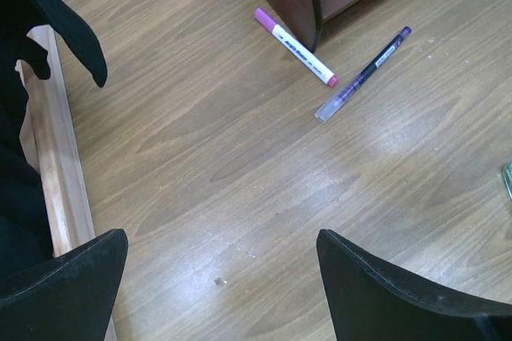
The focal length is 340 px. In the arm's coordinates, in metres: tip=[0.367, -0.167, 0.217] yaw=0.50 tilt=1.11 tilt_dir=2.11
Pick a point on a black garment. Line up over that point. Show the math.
Black garment: at (1, 225)
Where the gripper would land: (245, 260)
Gap right in the picture ≈ -0.196 m
Gap up in the picture ≈ 0.024 m
Picture right, in the arm's axes = (cos(yaw), sin(yaw)) = (cos(0.50), sin(0.50)) = (0.878, 0.479)
Picture up, in the arm's axes = (-sin(yaw), cos(yaw)) = (-0.479, 0.878)
Move = gap right * picture right + gap up * picture up = -0.196 * (0.878, 0.479) + 0.024 * (-0.479, 0.878) = (-0.184, -0.073) m
New position = tip + move = (0.367, -0.167) + (-0.184, -0.073) = (0.183, -0.240) m
Distance to move = sqrt((-0.184)^2 + (-0.073)^2) = 0.198 m
Already lined up (within 0.02 m)? 0.198 >= 0.02, so no
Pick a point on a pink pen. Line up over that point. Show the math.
Pink pen: at (286, 38)
Where the gripper would land: (245, 260)
Gap right in the picture ≈ 0.048 m
Gap up in the picture ≈ 0.237 m
Picture right, in the arm's axes = (cos(yaw), sin(yaw)) = (cos(0.50), sin(0.50)) = (0.878, 0.479)
Picture up, in the arm's axes = (-sin(yaw), cos(yaw)) = (-0.479, 0.878)
Move = gap right * picture right + gap up * picture up = 0.048 * (0.878, 0.479) + 0.237 * (-0.479, 0.878) = (-0.071, 0.231) m
New position = tip + move = (0.367, -0.167) + (-0.071, 0.231) = (0.296, 0.064) m
Distance to move = sqrt((-0.071)^2 + 0.231^2) = 0.242 m
Already lined up (within 0.02 m)? 0.242 >= 0.02, so no
